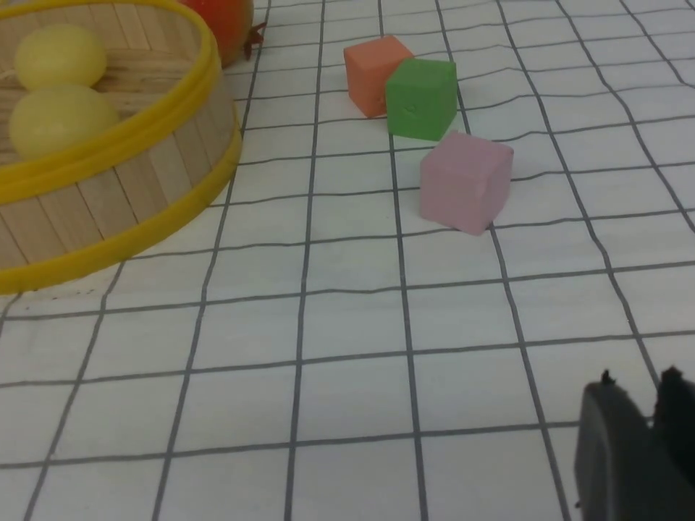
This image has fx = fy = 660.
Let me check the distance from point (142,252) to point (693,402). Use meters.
0.299 m.
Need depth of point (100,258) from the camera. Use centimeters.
34.0 cm.
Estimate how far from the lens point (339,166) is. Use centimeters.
38.3 cm.
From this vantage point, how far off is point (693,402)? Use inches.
3.8 in.
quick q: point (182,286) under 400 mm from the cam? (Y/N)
Y.
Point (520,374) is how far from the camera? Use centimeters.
26.2 cm.
